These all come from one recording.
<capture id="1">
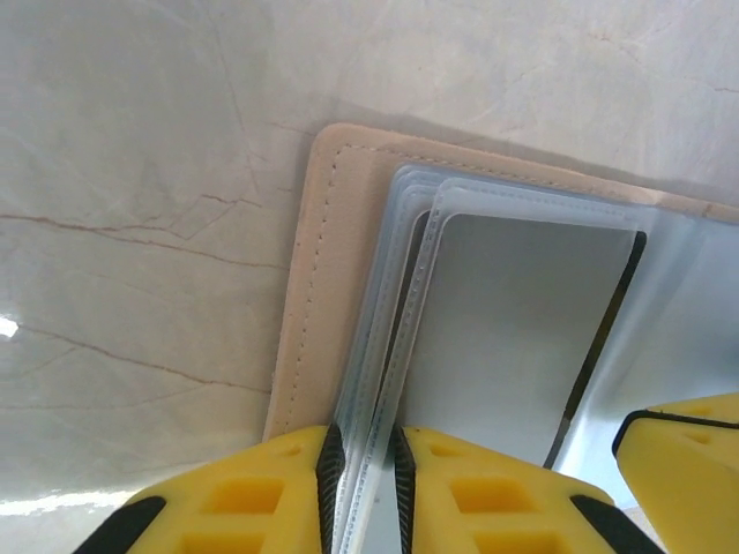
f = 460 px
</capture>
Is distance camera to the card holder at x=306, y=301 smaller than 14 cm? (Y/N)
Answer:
Y
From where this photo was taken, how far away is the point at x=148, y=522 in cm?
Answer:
5.7 cm
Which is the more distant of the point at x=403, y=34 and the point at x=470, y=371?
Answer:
the point at x=470, y=371
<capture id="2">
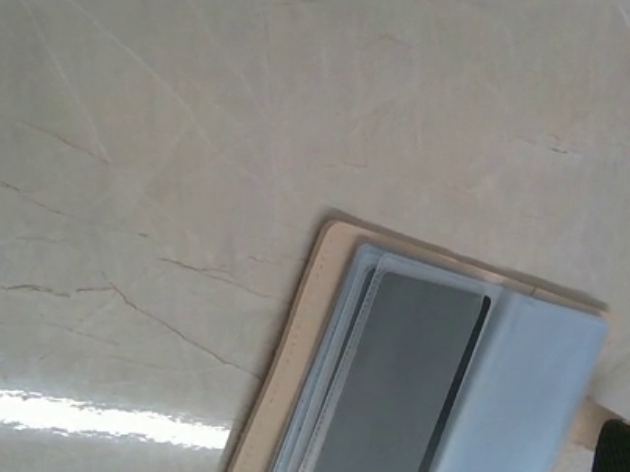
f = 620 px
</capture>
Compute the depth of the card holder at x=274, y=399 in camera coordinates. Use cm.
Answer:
20.5 cm
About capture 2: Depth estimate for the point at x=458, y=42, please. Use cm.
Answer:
20.6 cm
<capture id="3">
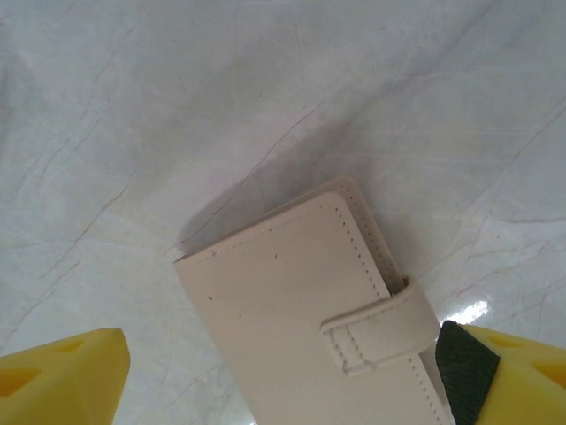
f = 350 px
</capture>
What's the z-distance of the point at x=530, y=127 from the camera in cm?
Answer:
12.1 cm
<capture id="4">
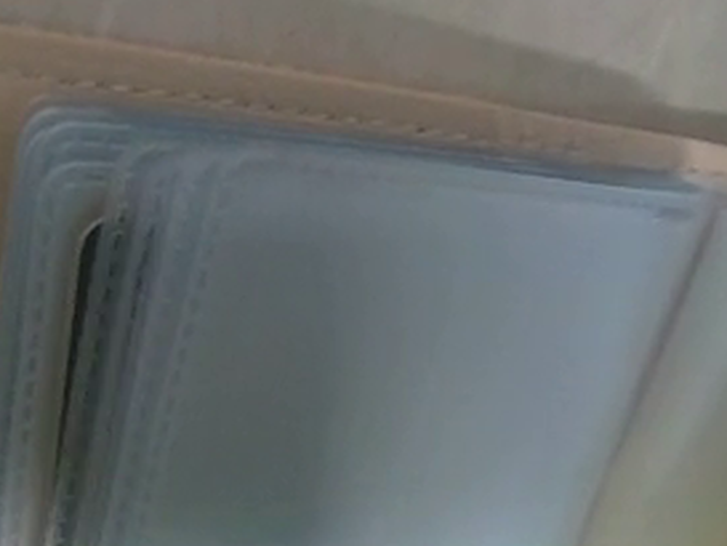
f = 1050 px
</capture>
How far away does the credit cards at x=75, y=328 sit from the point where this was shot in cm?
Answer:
8.5 cm
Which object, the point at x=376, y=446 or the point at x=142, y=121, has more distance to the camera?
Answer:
the point at x=376, y=446
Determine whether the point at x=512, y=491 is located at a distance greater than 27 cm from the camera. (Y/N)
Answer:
N
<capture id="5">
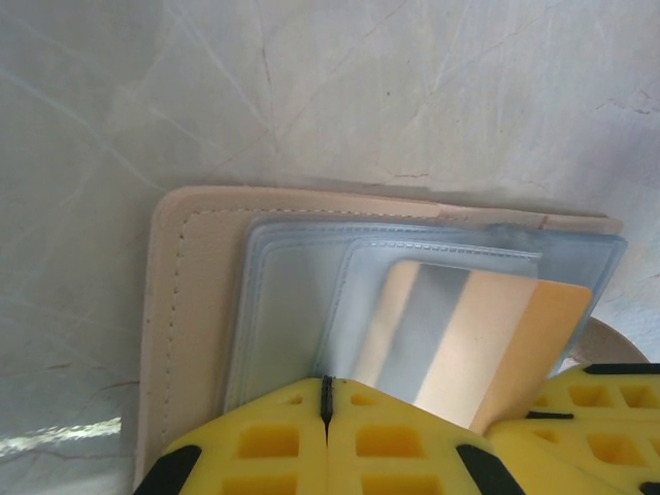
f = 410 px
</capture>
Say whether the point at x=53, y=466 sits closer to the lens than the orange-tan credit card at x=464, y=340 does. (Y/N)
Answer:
Y
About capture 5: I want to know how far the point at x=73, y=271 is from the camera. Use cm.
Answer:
5.7 cm
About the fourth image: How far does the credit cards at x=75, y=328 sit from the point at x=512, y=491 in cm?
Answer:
5.8 cm
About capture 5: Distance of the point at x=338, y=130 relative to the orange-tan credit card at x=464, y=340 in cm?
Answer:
6.4 cm
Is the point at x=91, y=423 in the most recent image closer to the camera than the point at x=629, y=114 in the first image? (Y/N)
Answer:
Y
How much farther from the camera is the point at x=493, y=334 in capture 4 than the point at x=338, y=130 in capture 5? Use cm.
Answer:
3.9 cm
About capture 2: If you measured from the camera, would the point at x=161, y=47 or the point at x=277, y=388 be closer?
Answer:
the point at x=161, y=47
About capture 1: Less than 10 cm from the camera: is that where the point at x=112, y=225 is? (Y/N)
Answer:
Y
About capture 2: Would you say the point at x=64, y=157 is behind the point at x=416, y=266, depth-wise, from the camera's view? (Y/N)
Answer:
N
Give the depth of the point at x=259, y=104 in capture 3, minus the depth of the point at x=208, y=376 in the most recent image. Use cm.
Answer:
5.7 cm
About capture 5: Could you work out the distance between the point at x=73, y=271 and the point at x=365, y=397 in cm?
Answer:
5.6 cm
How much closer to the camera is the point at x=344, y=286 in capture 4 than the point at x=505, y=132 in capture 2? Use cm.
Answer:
13.0 cm
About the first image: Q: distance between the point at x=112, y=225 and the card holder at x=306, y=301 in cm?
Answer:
3.5 cm
